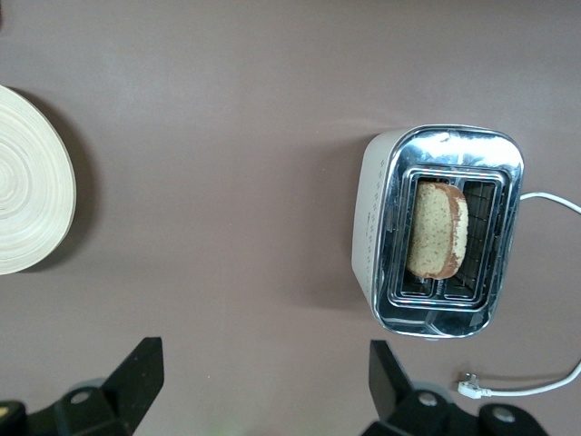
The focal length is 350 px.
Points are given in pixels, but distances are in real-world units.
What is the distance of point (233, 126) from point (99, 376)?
0.509 metres

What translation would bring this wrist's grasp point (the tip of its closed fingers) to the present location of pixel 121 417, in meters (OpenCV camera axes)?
(-0.046, 0.005, -0.050)

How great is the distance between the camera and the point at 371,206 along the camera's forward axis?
44.2 cm

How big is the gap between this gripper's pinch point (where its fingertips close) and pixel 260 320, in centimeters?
46.2

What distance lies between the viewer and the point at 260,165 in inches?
21.93

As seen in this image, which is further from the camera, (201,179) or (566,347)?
(566,347)

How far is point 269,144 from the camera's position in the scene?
0.550 m

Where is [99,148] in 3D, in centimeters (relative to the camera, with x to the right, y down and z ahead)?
(-30.7, -11.3, 55.4)

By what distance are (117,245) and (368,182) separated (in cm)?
42.0

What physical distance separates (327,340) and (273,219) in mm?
235

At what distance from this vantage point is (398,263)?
0.404 m

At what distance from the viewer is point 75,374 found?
631mm

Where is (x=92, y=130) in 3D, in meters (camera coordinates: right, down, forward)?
(-0.316, -0.140, 0.549)

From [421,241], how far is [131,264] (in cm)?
46.4

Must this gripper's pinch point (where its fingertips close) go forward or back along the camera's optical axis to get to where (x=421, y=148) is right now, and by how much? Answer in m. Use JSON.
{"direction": "forward", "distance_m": 0.212}

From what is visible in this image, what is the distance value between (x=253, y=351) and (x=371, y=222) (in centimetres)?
34.1

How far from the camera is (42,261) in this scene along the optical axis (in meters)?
0.591

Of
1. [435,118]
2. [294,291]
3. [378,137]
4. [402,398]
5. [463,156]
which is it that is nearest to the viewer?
[402,398]

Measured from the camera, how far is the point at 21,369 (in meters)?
0.628

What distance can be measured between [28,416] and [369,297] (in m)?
0.373

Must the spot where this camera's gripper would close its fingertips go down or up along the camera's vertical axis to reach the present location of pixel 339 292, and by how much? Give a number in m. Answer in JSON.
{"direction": "down", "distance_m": 0.065}

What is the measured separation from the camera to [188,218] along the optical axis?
574 mm

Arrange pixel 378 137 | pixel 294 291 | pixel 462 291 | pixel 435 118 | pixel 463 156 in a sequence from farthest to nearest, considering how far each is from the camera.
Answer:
pixel 294 291, pixel 435 118, pixel 378 137, pixel 462 291, pixel 463 156

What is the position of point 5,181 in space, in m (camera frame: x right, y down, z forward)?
(-0.452, -0.060, 0.548)

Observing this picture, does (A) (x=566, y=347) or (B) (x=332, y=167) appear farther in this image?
(A) (x=566, y=347)

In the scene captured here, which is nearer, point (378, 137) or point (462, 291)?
point (462, 291)

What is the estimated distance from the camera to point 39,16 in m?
0.516
